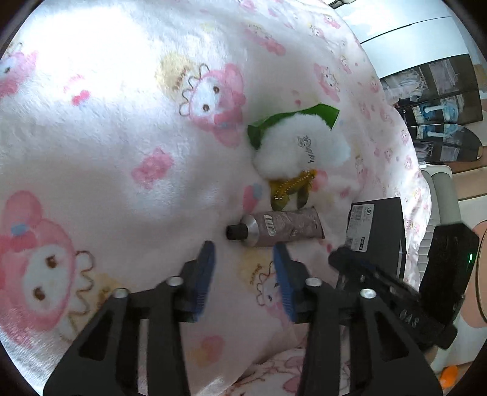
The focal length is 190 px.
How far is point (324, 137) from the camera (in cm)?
15.0
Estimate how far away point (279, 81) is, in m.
0.197
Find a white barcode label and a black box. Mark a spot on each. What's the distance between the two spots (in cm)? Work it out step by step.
White barcode label: at (268, 219), depth: about 16.9 cm
Black box: at (376, 235), depth: about 25.3 cm
Offset in the image plane: about 20.9 cm
Depth offset = 25.3 - 16.9 = 8.4 cm
Distance = sqrt(offset in the image plane^2 + depth offset^2) = sqrt(20.9^2 + 8.4^2) = 22.5 cm
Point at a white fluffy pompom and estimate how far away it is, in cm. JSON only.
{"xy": [300, 143], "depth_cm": 15.3}
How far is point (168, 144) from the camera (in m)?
0.120
